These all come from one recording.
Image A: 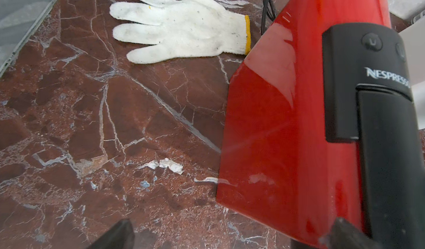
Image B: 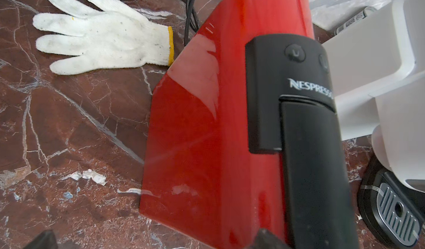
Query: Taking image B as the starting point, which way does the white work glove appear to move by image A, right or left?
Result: right
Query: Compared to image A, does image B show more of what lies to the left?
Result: no
